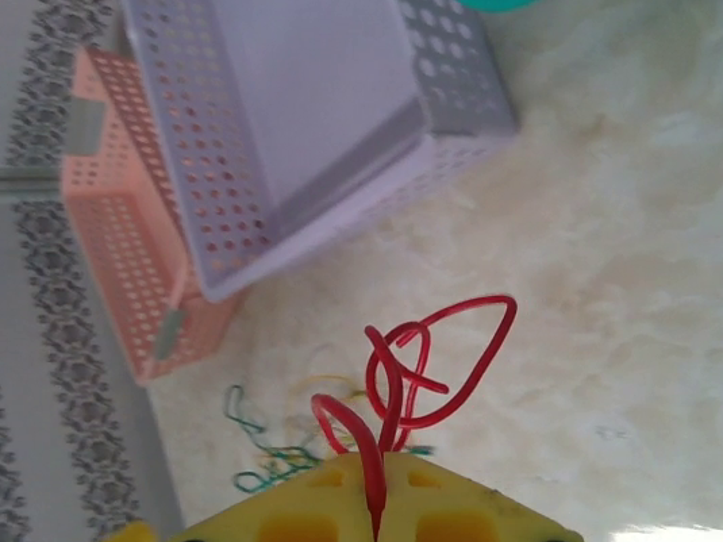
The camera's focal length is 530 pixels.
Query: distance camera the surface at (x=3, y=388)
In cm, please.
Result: Approximately 72.9 cm.
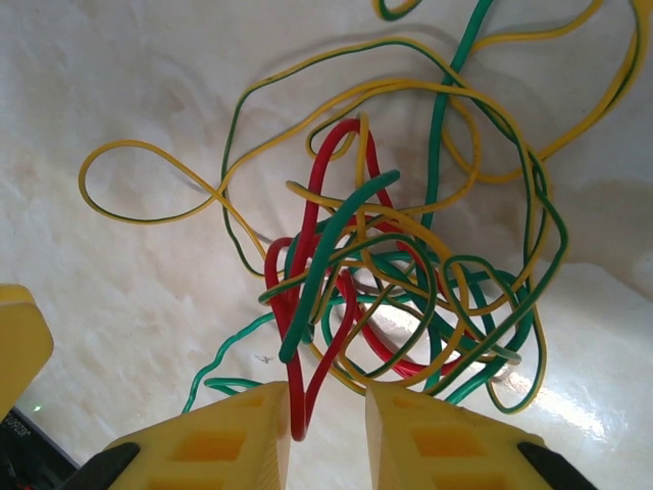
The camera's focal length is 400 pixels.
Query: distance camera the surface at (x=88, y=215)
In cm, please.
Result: Approximately 19.8 cm.
